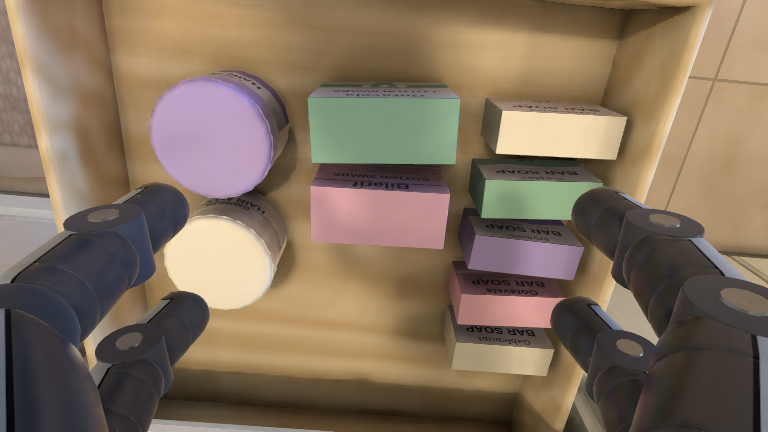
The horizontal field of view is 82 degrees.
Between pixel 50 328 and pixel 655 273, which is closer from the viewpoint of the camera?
pixel 50 328

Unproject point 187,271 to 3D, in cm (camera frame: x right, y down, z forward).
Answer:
(-15.7, 4.4, 35.1)

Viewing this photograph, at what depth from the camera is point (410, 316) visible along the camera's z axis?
0.453 meters

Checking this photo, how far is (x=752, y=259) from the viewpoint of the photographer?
736 mm

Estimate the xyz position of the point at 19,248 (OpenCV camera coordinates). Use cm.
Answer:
(-46.8, 4.2, 56.4)

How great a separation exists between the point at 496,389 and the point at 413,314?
140 millimetres

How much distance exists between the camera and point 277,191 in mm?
399

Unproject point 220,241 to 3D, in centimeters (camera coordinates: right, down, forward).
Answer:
(-12.7, 2.0, 34.0)

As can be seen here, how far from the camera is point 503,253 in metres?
0.357

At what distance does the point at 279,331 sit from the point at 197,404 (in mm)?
142

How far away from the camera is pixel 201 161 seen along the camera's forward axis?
314mm

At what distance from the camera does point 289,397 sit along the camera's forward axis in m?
0.499

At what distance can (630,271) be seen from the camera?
9.7cm

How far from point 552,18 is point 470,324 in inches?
10.16

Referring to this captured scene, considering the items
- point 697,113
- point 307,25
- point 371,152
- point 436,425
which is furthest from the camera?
point 697,113

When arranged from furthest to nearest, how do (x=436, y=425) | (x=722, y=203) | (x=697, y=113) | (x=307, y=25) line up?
(x=722, y=203) → (x=697, y=113) → (x=436, y=425) → (x=307, y=25)

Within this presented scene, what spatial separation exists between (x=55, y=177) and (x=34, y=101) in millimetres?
52

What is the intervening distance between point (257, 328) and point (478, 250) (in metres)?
0.250

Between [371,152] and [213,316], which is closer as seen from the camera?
[371,152]

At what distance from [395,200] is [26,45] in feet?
0.825

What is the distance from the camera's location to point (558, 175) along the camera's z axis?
345 millimetres

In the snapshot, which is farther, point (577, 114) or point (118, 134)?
point (118, 134)

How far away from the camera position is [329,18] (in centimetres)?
34.1
